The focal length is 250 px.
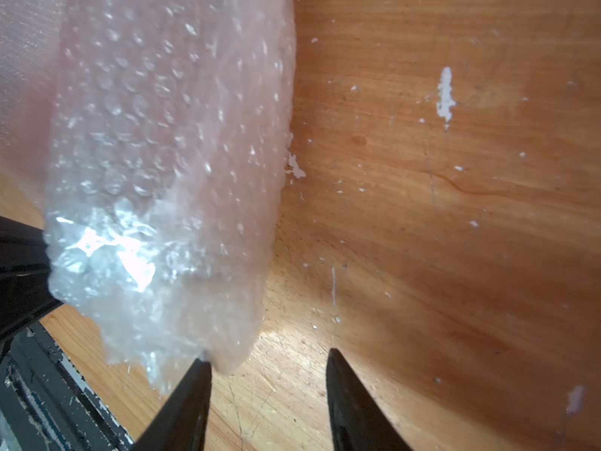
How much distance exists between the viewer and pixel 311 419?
15.2 cm

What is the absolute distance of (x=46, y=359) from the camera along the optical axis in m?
0.25

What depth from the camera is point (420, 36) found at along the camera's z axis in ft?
0.51

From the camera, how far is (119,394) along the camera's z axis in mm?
205

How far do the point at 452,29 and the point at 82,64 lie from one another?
0.18 metres

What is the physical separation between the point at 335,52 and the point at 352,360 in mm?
179

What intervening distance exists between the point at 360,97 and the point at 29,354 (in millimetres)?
425

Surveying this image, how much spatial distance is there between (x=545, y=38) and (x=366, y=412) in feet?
0.58

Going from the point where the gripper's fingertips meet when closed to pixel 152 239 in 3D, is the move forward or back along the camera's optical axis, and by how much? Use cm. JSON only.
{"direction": "back", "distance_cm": 2.0}

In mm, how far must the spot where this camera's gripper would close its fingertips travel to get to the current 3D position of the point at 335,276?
71

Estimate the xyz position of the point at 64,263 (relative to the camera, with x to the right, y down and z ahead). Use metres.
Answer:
(-0.081, 0.012, 0.077)

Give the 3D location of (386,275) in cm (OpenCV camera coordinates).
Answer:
(4.6, 2.6, 14.7)

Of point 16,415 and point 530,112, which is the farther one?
point 16,415

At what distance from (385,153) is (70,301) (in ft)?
0.53

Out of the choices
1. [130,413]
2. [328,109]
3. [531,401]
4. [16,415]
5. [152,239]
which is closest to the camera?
[152,239]

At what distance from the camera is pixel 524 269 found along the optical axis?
130mm

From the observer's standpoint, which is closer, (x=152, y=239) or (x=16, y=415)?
(x=152, y=239)

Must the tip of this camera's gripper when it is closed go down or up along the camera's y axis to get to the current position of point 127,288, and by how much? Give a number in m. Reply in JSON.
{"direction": "up", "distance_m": 0.029}

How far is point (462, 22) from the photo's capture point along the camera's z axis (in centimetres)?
14.8

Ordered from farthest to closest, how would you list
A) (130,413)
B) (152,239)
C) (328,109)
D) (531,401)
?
(130,413) → (328,109) → (531,401) → (152,239)

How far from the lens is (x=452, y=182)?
142 mm

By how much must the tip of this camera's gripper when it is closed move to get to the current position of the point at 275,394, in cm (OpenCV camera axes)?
(-0.5, 5.1, 6.5)

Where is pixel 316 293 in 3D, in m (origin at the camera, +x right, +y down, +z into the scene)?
(0.008, 0.039, 0.158)

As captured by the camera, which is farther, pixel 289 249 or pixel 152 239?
pixel 289 249

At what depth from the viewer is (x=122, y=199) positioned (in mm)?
73

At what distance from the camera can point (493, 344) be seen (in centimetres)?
13.0

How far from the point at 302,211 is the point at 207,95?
97mm
